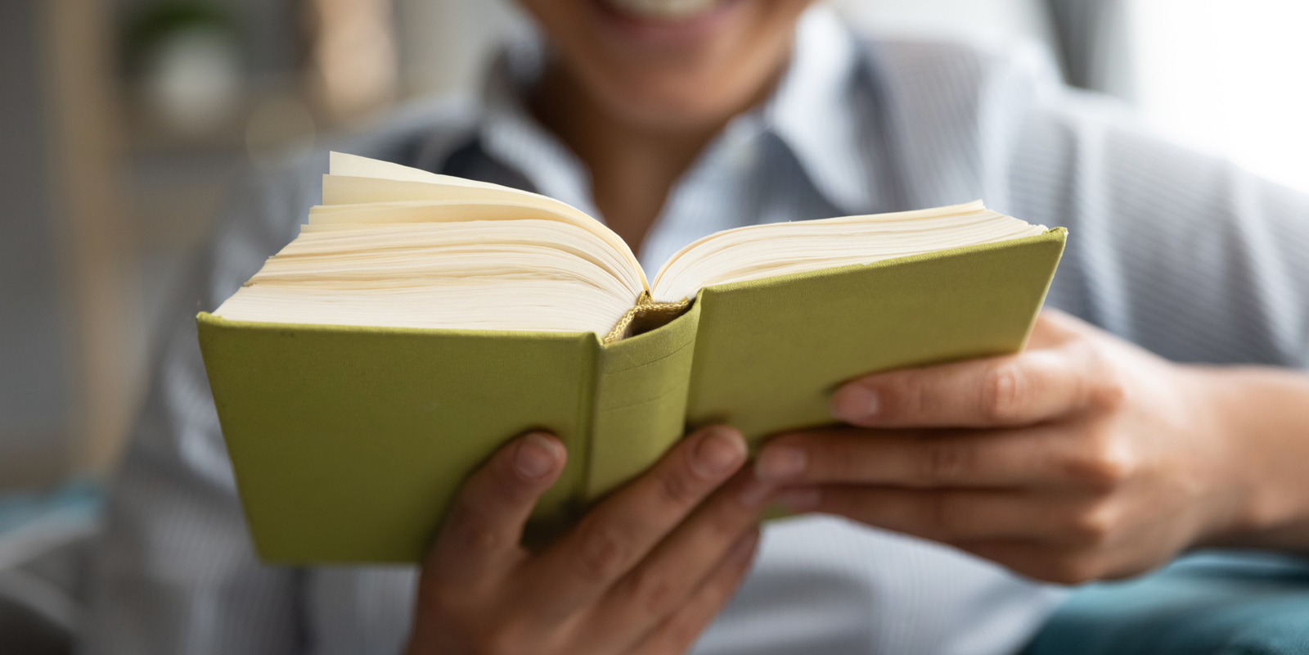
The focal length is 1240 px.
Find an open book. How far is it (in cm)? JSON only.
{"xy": [566, 344], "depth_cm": 36.9}
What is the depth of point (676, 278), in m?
0.39
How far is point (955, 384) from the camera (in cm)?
42.4
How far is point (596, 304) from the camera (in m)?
0.38
